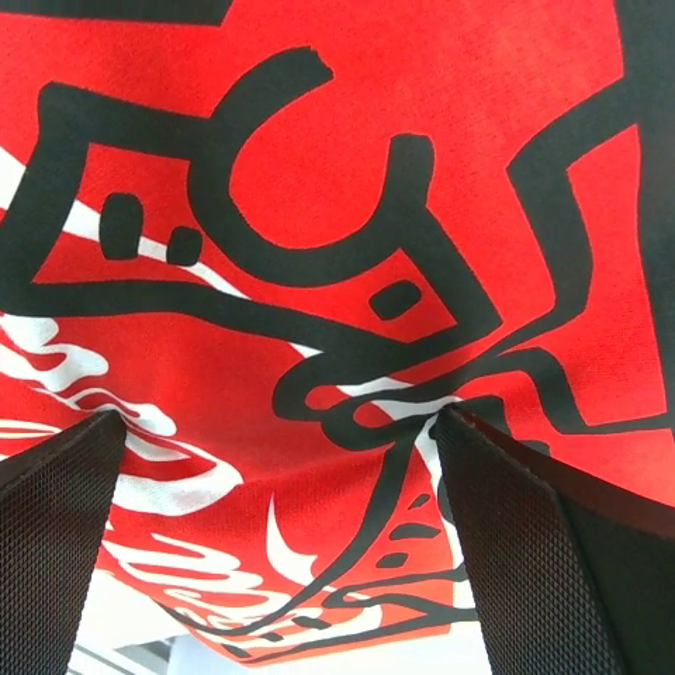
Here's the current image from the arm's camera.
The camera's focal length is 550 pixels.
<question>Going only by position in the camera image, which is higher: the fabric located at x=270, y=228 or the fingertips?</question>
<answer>the fabric located at x=270, y=228</answer>
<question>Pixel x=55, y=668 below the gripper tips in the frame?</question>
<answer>yes</answer>
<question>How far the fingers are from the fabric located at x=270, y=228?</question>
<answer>6.2 centimeters</answer>
